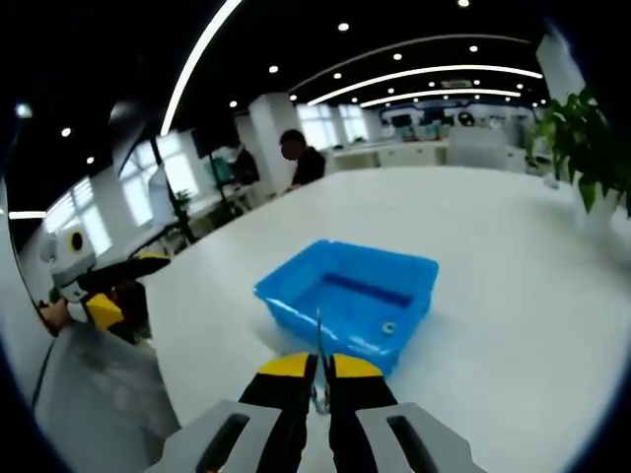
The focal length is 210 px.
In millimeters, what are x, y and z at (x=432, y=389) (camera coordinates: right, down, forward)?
(93, 113, 125)

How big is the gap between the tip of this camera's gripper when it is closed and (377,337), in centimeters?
8.6

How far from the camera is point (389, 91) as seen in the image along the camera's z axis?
13.515ft

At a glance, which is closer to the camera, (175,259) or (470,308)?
(470,308)

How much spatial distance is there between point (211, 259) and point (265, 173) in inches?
162.33

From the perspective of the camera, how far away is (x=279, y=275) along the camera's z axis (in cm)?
25.0

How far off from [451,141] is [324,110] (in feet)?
15.808

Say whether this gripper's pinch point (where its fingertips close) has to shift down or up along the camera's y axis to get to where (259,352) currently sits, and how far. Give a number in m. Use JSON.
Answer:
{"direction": "down", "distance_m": 0.052}

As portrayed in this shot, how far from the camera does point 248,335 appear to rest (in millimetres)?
238

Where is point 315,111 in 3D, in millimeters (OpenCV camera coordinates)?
(-90, -3635, 4555)

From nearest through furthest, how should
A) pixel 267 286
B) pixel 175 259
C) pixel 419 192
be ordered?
1. pixel 267 286
2. pixel 419 192
3. pixel 175 259

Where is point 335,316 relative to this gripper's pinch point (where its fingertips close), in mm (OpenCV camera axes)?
(15, 12, 104)

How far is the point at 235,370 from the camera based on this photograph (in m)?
0.191

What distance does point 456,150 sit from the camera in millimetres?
1092

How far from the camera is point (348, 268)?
27.0cm

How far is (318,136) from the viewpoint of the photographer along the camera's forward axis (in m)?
4.792

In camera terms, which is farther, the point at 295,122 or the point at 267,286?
the point at 295,122

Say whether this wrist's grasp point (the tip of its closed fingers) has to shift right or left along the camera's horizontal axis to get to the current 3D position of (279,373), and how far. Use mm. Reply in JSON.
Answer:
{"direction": "left", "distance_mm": 20}

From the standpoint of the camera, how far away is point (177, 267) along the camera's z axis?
53.2 centimetres

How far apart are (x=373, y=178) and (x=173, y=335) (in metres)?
0.857

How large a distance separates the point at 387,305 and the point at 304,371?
16.5 cm

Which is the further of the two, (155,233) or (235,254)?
(155,233)

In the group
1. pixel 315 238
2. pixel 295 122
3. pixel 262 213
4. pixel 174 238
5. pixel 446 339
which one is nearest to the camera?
pixel 446 339

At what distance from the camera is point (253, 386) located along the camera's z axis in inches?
2.54

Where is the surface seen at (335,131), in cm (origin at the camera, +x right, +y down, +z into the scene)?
(47.5, -332.1, 508.4)

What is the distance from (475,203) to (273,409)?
549mm

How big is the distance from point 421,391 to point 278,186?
425.7 centimetres
